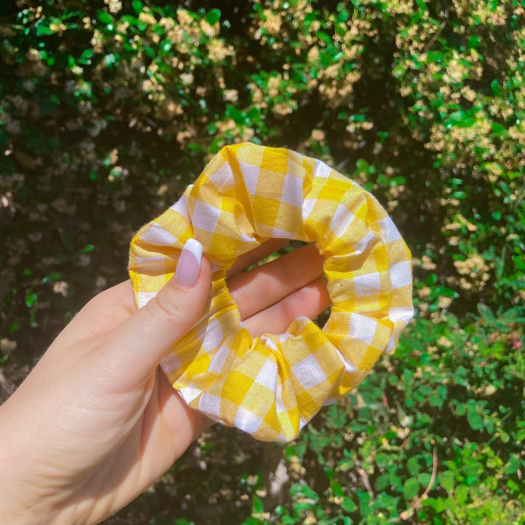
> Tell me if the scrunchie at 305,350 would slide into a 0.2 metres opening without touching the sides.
Yes.
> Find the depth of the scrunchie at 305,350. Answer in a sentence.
The camera sees the scrunchie at 305,350 at a depth of 7.5 inches.
